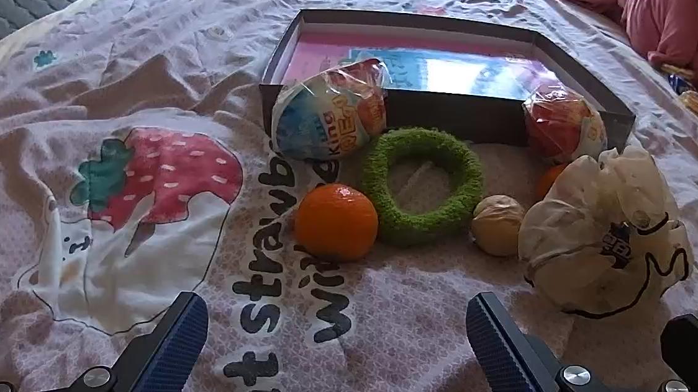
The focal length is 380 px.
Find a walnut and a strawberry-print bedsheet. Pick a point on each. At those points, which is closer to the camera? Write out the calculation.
Walnut: at (497, 224), depth ≈ 18.3 cm
Strawberry-print bedsheet: at (35, 115), depth ≈ 25.6 cm
Compare the depths: 18.3 < 25.6
Closer to the camera: walnut
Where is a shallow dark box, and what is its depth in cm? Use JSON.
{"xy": [455, 106], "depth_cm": 24.6}
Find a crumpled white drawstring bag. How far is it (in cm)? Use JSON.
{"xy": [603, 231], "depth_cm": 14.6}
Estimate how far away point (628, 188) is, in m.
0.143
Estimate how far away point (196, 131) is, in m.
0.244
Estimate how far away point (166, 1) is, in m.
0.505
